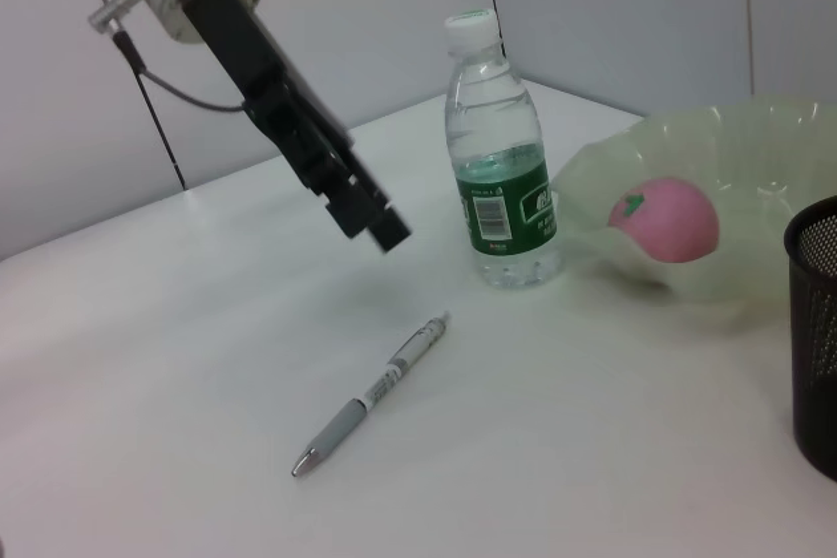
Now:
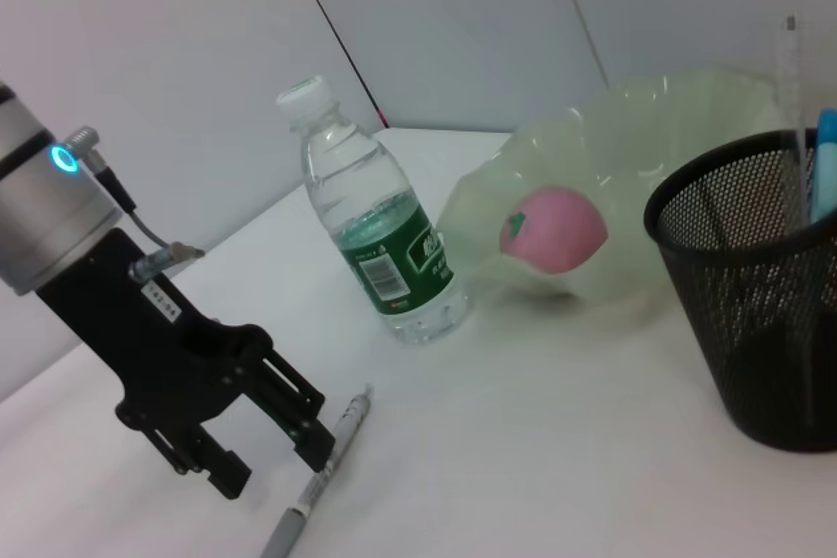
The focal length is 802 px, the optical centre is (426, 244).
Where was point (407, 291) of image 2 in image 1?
[508, 237]
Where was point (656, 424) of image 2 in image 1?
[722, 427]
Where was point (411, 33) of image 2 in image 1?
out of view
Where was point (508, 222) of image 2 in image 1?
[624, 200]
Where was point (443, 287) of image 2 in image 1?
[542, 243]
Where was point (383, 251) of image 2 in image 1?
[499, 193]
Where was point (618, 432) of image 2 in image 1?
[682, 423]
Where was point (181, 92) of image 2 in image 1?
out of view
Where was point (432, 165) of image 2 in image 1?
[549, 124]
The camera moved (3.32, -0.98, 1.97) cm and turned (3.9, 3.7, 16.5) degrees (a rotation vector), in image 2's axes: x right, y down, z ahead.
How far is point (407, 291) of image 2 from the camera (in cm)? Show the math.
In image 1: (508, 237)
Lens distortion: small
With the camera's turn undone = (508, 237) rotated by (-3.9, -3.7, -16.5) degrees = (459, 275)
Disparity in x = 459 - 407 = 52 px
Pixels from centre = 459 - 426 = 33 px
Depth = (focal length × move right - pixels from centre × move ahead) / disparity = (802 × 3.32 - 33 × 1.97) / 52 = (2662.64 - 65.01) / 52 = 2597.63 / 52 = 50.0 cm
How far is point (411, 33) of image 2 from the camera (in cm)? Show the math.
In image 1: out of view, so can't triangulate
Depth by eye ≈ 78.9 cm
